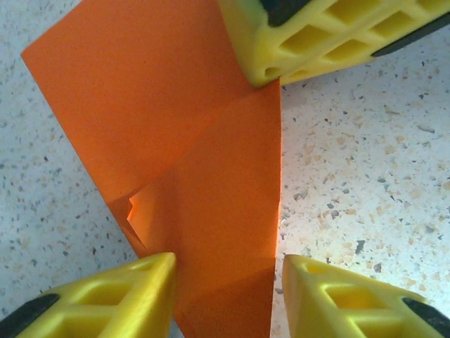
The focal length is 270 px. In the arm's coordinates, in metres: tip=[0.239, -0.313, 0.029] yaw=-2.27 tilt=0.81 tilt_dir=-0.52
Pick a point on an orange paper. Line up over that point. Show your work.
Orange paper: at (176, 140)
Where the gripper would land: (233, 268)
Offset right in the picture ≈ -0.024 m
Offset up in the picture ≈ 0.052 m
Picture right, in the arm's axes = (cos(yaw), sin(yaw)) = (cos(-2.27), sin(-2.27)) = (-0.644, -0.765)
Picture up, in the arm's axes = (-sin(yaw), cos(yaw)) = (0.765, -0.644)
Move = offset right × picture right + offset up × picture up = -0.024 × (-0.644, -0.765) + 0.052 × (0.765, -0.644) = (0.055, -0.015) m
Goal = tip + move = (0.239, -0.313) + (0.055, -0.015) = (0.294, -0.328) m
Distance to move = √(0.055² + (-0.015)²) = 0.057 m
Lined up before the move (within 0.02 m)? 0.057 ≥ 0.02, so no
